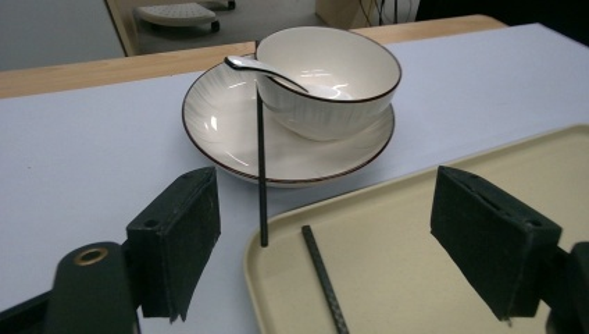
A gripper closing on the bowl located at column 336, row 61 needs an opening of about 0.106 metres.
